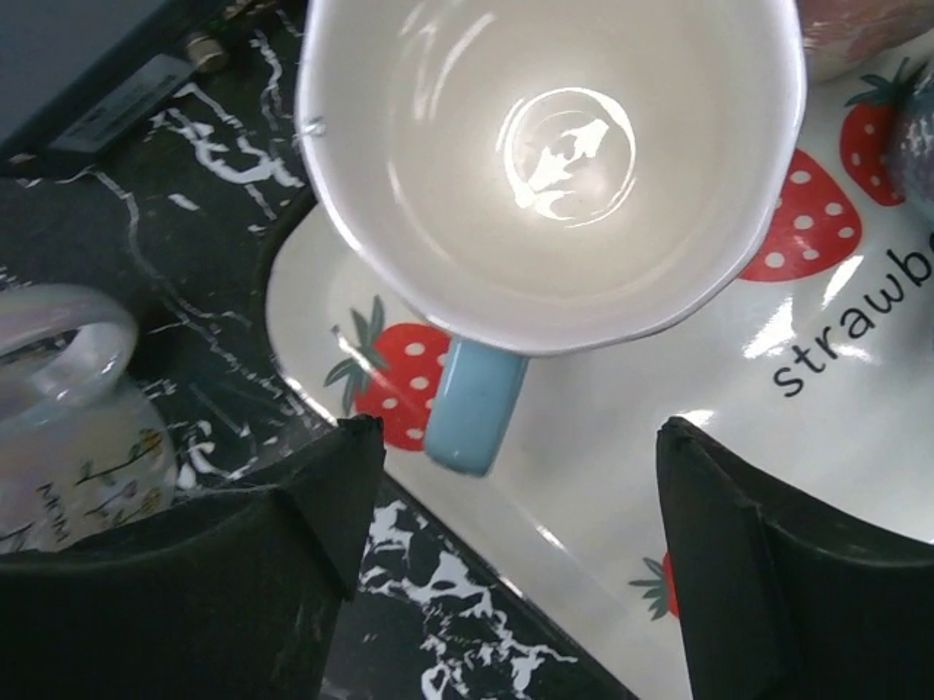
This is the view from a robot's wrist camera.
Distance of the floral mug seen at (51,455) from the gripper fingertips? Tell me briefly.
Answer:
Estimated at 0.156 m.
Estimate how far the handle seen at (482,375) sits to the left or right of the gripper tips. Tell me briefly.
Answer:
Something like 0.006 m left.
